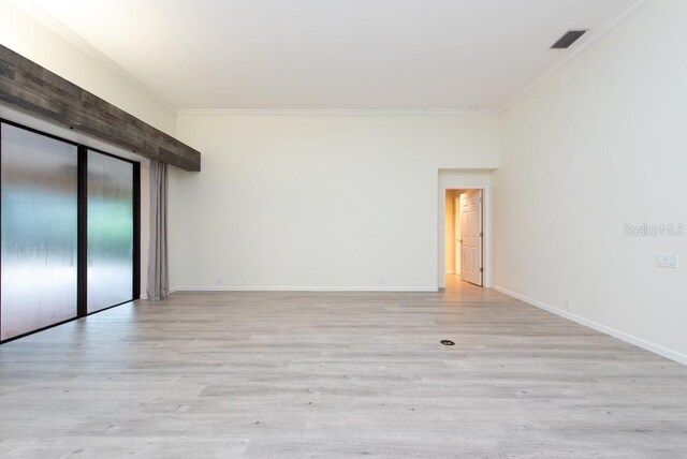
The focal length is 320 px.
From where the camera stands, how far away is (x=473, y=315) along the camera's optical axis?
439 centimetres

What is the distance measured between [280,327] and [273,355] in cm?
88

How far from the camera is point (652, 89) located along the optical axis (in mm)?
3104

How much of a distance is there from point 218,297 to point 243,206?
69.1 inches

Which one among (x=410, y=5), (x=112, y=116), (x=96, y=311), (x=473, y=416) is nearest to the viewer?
(x=473, y=416)

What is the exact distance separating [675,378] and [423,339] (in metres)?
1.97

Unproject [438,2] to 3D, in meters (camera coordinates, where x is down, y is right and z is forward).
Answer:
(-2.28, 0.95, 3.22)

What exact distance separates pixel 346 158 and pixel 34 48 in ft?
14.4

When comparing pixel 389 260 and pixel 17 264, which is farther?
pixel 389 260

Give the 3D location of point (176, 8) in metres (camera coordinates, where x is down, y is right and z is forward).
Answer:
(-2.27, -1.71, 3.30)

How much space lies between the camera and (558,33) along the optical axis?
3.74 m

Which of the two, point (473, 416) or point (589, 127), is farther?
point (589, 127)

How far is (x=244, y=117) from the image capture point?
6.20 metres

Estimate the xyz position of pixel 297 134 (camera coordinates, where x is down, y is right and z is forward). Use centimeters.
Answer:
(-184, -88, 622)

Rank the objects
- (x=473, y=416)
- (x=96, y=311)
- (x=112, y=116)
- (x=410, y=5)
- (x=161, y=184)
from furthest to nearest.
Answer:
1. (x=161, y=184)
2. (x=96, y=311)
3. (x=112, y=116)
4. (x=410, y=5)
5. (x=473, y=416)

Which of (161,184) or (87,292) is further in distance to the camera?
(161,184)

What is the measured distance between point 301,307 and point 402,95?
3.84m

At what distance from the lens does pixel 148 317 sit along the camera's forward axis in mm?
4285

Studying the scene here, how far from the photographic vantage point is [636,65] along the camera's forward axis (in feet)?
10.7

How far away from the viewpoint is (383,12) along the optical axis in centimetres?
337

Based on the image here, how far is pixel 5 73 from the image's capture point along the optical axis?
8.39ft

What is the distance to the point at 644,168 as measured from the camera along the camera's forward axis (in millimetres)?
3178

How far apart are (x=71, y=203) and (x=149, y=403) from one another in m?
3.37
